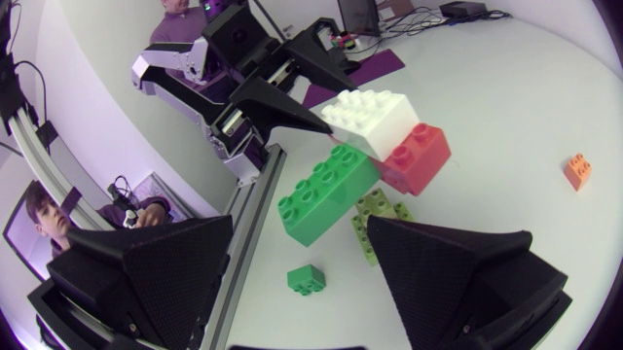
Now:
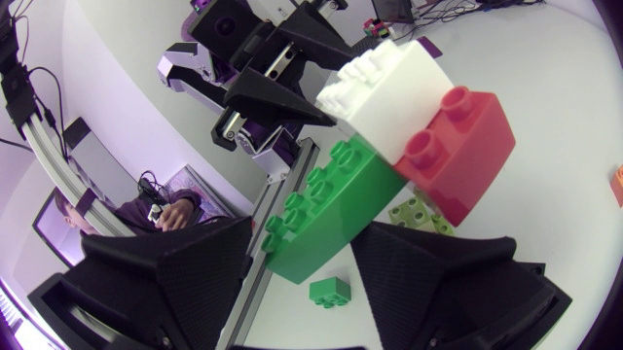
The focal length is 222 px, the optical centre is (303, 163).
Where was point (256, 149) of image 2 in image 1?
[229, 153]
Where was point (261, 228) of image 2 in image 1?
[236, 227]
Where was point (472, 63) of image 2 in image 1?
[433, 75]
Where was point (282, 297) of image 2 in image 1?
[260, 287]
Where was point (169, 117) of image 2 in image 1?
[137, 122]
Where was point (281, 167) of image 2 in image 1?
[251, 171]
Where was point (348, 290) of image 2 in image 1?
[323, 277]
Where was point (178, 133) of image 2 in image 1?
[145, 140]
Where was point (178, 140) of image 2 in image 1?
[145, 147]
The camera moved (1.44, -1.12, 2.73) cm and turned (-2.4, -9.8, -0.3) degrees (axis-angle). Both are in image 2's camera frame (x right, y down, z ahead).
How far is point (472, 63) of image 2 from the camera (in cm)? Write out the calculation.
In image 1: (433, 75)
Lens distortion: too large to triangulate
Depth by eye ≈ 31.9 cm
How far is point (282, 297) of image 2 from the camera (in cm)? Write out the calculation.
In image 1: (260, 287)
Lens distortion: too large to triangulate
Depth by eye ≈ 24.8 cm
